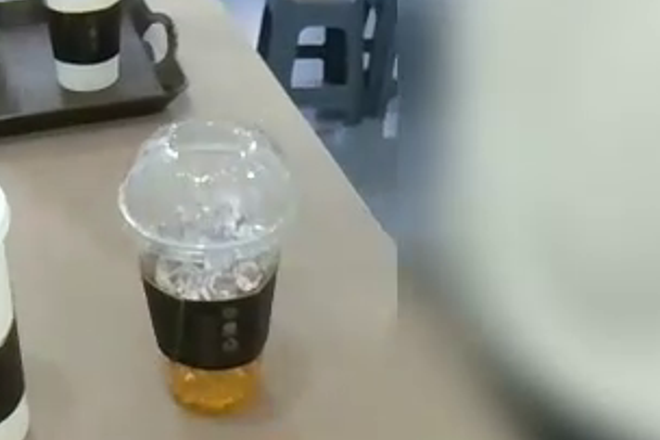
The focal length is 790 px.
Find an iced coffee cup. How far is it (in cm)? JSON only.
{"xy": [209, 187], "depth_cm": 37.1}
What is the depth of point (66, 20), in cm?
69.6
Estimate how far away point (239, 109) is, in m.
0.750
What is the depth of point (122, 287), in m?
0.555
